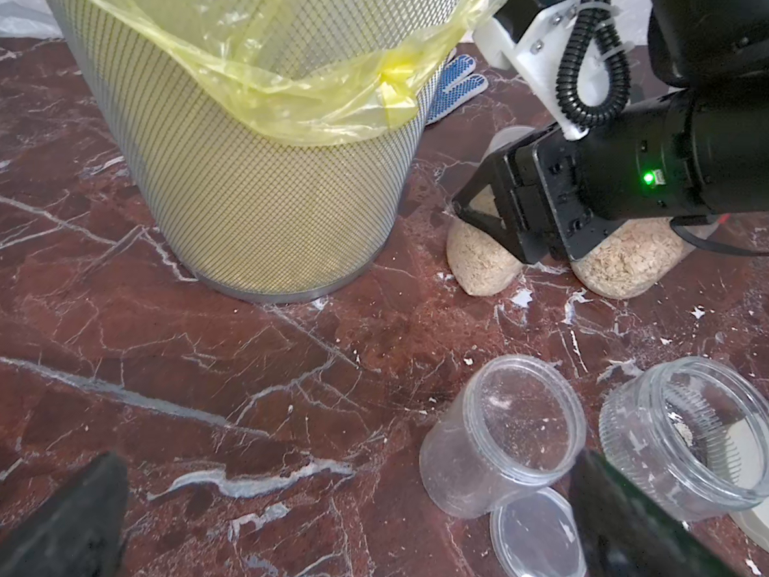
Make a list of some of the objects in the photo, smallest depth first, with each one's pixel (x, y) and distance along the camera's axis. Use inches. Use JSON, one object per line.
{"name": "clear plastic jar", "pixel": [517, 426], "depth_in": 8.1}
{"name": "blue white glove", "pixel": [457, 83], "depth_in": 21.2}

